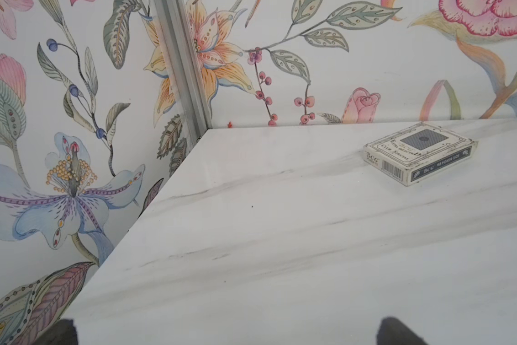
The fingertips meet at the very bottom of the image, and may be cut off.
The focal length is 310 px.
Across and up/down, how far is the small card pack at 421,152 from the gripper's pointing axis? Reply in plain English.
The sideways and vertical offset from the gripper's axis to the small card pack at 421,152 is 0.206 m right and 0.051 m down.

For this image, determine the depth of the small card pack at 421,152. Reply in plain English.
The z-distance from the camera to the small card pack at 421,152 is 0.329 m.

